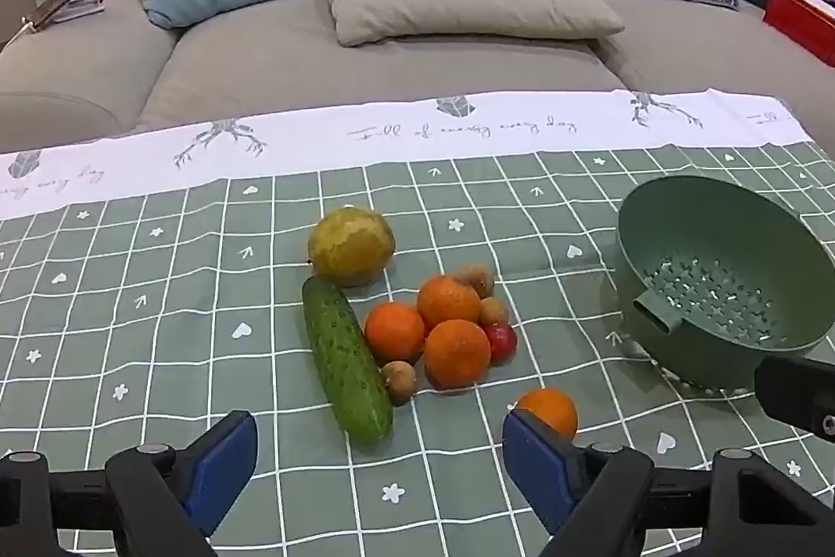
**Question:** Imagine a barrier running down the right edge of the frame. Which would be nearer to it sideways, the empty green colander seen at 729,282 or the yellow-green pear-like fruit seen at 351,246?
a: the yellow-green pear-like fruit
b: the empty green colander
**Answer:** b

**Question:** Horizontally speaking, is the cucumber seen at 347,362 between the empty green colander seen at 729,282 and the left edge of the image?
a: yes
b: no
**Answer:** a

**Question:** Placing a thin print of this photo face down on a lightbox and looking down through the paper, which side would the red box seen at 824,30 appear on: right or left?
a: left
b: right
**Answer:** a

